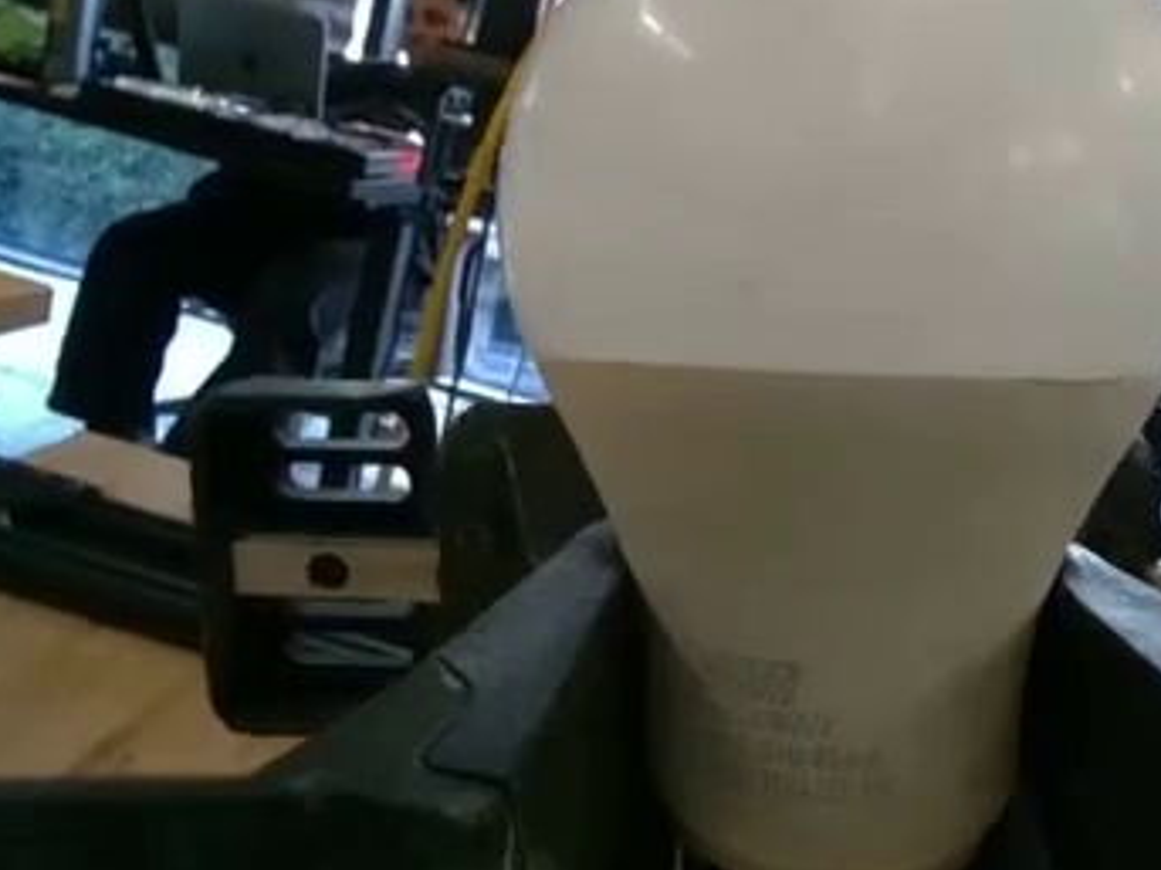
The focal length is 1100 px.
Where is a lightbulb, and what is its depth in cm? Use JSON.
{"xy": [861, 157], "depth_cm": 7.0}
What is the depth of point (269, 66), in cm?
221.2
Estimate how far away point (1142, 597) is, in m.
0.09
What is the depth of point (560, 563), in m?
0.10
